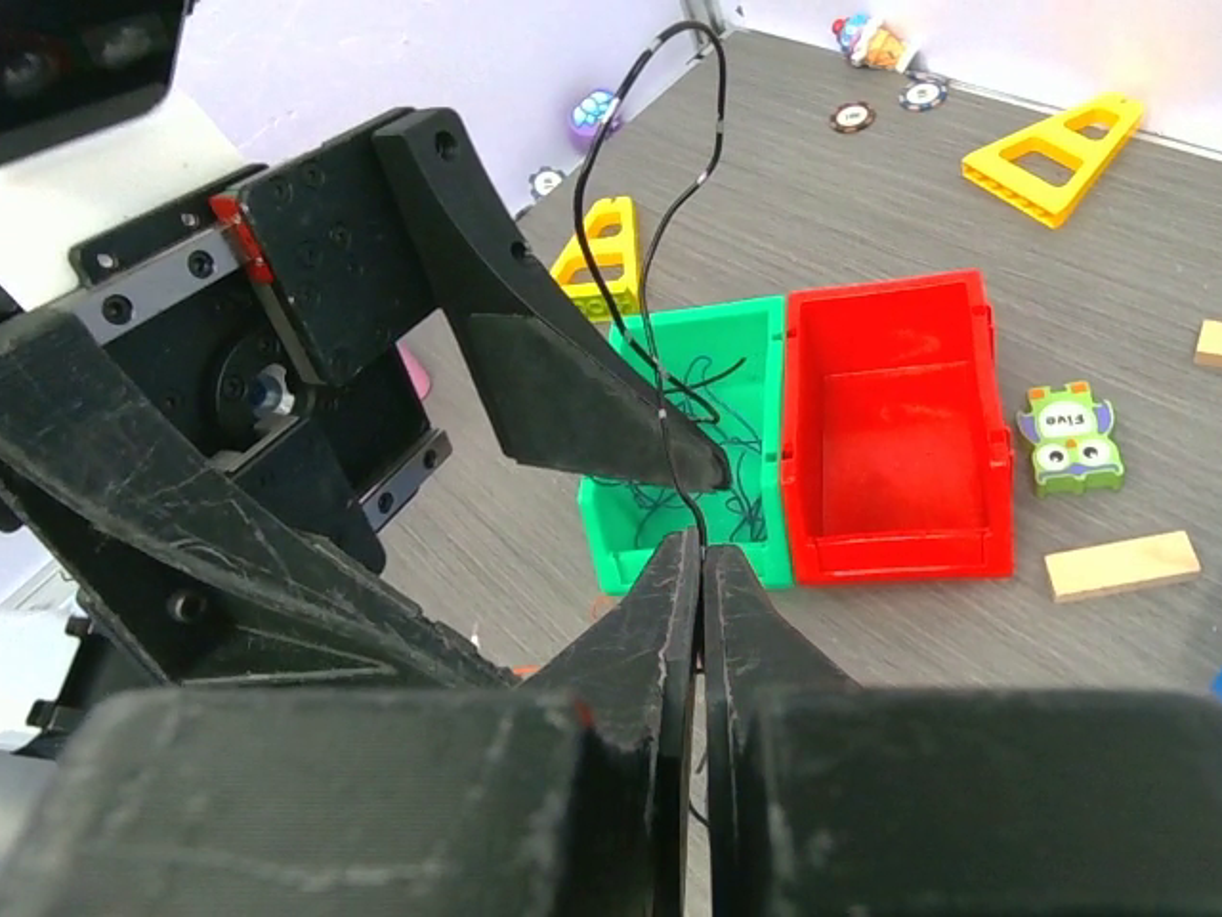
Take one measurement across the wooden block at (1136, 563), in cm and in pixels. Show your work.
Actual span ≈ 7.7 cm
Endpoints: (1048, 580), (1195, 553)
Apparent span = √((1195 - 1048)² + (580 - 553)²) = 149 px
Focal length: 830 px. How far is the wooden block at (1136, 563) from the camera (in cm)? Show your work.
Depth = focal length × actual span / apparent span = 830 × 7.7 / 149 = 42.9 cm
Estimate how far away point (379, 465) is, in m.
0.22
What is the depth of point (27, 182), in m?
0.15
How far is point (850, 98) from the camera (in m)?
0.75
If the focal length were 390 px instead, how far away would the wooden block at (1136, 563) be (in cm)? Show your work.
Depth = focal length × actual span / apparent span = 390 × 7.7 / 149 = 20.2 cm
